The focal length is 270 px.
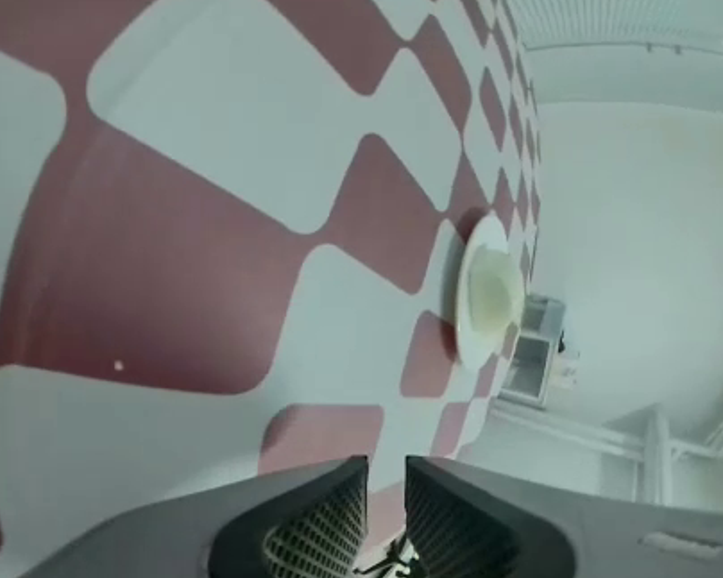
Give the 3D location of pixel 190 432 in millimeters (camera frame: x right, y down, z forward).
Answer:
(-60, 47, 78)

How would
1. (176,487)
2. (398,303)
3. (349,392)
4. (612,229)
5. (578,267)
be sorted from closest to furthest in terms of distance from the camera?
(176,487)
(349,392)
(398,303)
(612,229)
(578,267)

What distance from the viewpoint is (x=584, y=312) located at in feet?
6.647

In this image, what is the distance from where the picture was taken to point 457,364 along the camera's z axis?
237 mm

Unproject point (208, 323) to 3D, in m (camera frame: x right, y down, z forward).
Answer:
(-0.050, 0.010, 0.084)

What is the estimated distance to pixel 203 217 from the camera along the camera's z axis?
0.263 feet

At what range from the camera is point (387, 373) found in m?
0.156

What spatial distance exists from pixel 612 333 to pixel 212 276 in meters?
3.011

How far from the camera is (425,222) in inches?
6.75

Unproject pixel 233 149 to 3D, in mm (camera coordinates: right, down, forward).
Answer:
(-43, -47, 84)

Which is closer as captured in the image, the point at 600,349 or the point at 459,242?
the point at 459,242

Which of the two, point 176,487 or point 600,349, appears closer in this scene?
point 176,487

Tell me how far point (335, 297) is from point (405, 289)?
54 mm

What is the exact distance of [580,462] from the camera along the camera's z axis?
1.933 meters

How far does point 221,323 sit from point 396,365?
0.109m

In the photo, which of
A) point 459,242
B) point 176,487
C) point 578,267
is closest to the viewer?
point 176,487

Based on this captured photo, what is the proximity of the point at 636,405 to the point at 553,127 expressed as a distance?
2921 millimetres

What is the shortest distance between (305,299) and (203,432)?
0.207ft

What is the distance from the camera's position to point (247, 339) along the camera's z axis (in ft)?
0.308

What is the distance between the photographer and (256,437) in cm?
9.6

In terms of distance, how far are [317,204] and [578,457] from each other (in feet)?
11.446

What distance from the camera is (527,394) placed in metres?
2.274

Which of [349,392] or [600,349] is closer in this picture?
[349,392]
